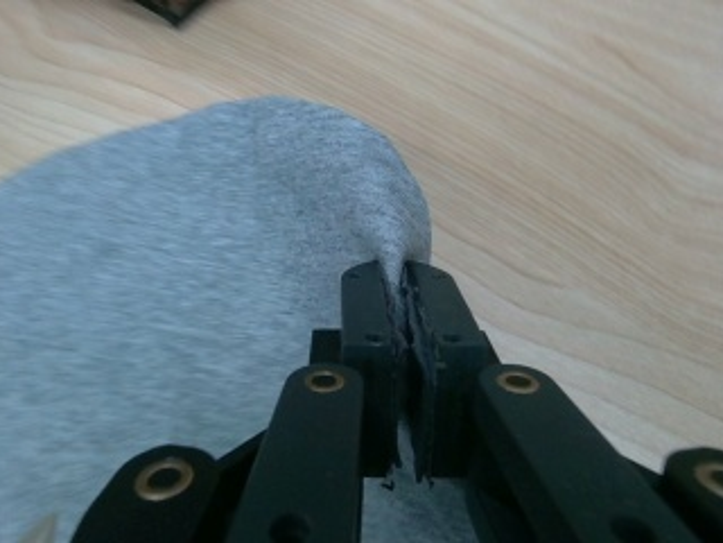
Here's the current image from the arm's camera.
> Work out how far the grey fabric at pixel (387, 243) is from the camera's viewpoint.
11.4 cm
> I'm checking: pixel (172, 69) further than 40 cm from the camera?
no
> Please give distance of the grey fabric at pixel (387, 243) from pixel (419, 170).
5.9 cm
